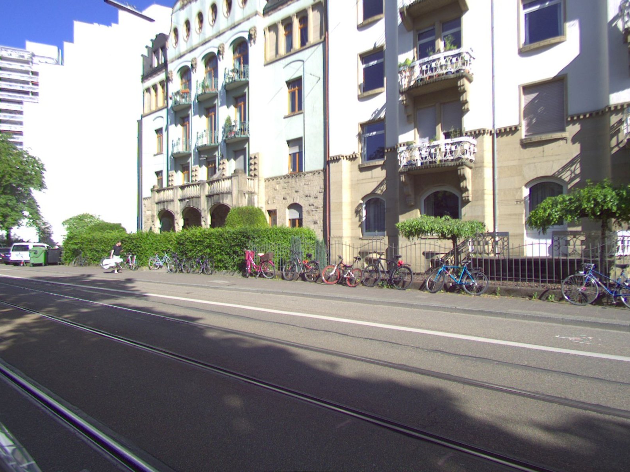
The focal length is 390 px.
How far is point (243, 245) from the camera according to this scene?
16.4 m

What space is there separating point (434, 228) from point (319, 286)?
4.11 metres

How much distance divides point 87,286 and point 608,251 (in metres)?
17.5

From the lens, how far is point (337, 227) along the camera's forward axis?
2046cm

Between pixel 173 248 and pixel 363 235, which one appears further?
pixel 173 248

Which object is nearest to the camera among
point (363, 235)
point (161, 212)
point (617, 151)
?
point (617, 151)

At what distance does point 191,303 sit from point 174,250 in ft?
33.1

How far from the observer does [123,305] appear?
31.8 feet

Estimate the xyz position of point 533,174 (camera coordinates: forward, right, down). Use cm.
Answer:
(1514, 830, -228)

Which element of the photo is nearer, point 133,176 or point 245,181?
point 245,181

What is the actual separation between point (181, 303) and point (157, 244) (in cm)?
1321

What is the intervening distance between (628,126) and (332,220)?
40.2 feet

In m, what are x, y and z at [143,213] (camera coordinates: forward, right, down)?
(33.25, -14.72, -1.88)

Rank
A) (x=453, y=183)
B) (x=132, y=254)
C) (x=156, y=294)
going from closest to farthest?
1. (x=156, y=294)
2. (x=453, y=183)
3. (x=132, y=254)

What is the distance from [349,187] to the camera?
20308mm

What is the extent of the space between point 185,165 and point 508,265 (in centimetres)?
2372

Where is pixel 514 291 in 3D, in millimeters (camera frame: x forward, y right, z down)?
(9911, 4977, 1355)

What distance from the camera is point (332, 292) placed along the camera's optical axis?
1160cm

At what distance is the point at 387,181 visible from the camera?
18961 millimetres

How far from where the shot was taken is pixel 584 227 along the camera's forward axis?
14150mm

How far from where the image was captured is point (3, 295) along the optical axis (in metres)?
11.9

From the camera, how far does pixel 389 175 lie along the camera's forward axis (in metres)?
18.9

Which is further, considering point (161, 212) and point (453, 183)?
point (161, 212)
